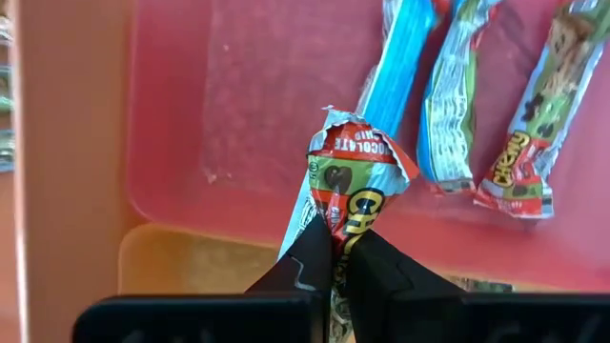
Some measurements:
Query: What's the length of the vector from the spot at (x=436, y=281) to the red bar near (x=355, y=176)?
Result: 4.8 centimeters
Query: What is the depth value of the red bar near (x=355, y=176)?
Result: 10.4 centimeters
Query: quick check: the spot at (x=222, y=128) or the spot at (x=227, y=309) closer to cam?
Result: the spot at (x=227, y=309)
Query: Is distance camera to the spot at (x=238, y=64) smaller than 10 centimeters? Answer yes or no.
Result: no
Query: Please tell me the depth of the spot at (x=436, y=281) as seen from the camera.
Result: 6.2 centimeters
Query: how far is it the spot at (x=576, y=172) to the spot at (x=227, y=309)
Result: 22.9 centimeters
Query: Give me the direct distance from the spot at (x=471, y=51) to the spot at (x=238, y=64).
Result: 14.1 centimeters
